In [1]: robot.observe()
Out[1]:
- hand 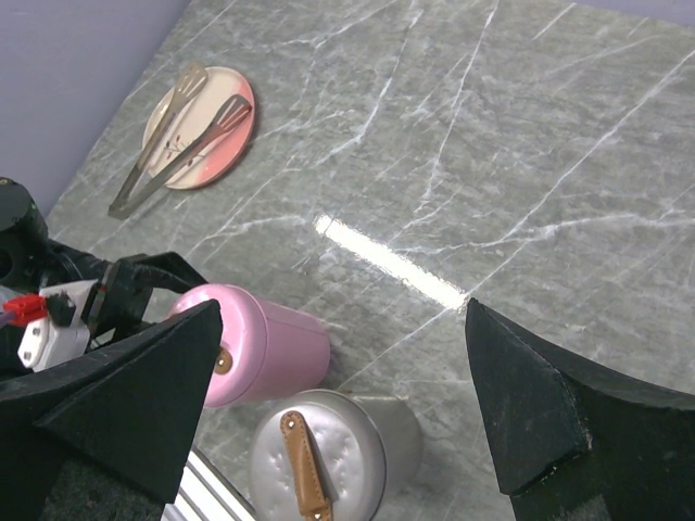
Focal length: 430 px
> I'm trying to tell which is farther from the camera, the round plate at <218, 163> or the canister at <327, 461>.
The round plate.
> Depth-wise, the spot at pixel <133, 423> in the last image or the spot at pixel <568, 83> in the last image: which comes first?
The spot at pixel <133, 423> in the last image.
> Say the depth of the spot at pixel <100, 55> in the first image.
728 mm.
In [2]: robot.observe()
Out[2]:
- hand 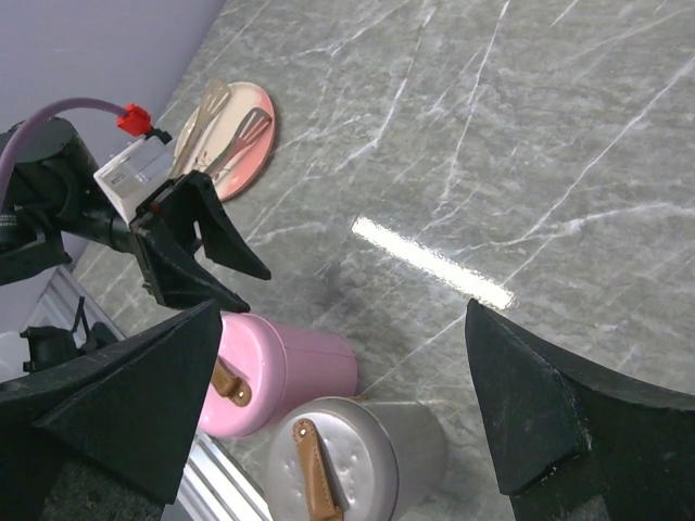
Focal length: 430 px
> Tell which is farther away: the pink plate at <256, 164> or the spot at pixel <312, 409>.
The pink plate at <256, 164>.
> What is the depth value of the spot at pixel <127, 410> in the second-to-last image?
90 mm.
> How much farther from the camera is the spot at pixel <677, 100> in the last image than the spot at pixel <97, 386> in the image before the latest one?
332 mm.
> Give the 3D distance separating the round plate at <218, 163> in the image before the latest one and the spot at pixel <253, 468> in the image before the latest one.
443 mm.
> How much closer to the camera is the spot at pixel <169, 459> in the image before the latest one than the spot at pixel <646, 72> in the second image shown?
321 mm.
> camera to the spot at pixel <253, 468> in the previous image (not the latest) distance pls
322 mm.
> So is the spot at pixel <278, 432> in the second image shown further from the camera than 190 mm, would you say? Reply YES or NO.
YES.
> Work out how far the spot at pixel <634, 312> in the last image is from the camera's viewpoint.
383 mm.
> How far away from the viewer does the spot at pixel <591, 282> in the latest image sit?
405 mm.
